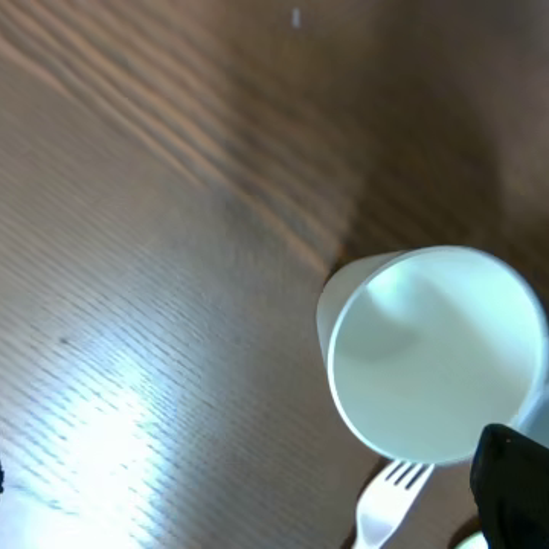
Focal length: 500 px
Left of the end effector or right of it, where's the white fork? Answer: Right, judging by the image.
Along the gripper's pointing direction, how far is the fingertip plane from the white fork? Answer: The white fork: 0.117 m.
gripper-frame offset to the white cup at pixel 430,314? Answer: It's 0.103 m right, 0.056 m down and 0.146 m forward.
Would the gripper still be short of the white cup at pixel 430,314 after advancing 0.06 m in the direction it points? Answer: yep
